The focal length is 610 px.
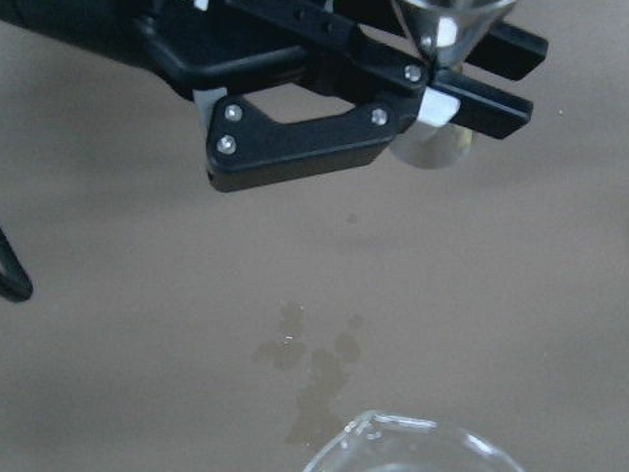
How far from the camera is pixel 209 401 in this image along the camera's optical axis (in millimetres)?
391

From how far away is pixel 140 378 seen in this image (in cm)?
40.2

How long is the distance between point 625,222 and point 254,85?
0.320m

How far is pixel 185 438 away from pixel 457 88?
0.284m

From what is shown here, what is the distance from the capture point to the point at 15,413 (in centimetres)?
40.0

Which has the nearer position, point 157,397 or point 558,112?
point 157,397

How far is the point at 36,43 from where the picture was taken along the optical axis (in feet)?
1.739

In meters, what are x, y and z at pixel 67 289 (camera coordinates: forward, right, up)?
(0.434, -0.173, -0.038)

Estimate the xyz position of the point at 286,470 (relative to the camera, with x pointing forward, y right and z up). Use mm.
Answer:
(369, -17, -144)

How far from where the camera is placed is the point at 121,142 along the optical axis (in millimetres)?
481

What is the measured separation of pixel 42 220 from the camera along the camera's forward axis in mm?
458

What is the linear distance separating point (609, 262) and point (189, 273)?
0.951 feet

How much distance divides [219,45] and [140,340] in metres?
0.270

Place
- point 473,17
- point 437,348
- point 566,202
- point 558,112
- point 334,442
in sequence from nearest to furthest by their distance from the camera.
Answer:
point 473,17
point 334,442
point 437,348
point 566,202
point 558,112

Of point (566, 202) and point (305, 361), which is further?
point (566, 202)

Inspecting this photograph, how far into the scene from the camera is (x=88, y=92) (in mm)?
504

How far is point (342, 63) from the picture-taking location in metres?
0.197

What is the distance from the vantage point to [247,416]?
0.385 meters

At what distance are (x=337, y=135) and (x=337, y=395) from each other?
0.765 ft

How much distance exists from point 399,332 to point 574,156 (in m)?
0.186

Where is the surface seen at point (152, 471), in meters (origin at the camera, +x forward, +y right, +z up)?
(0.377, -0.101, -0.147)

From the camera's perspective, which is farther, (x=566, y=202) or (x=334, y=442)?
(x=566, y=202)

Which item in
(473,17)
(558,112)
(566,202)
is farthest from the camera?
(558,112)
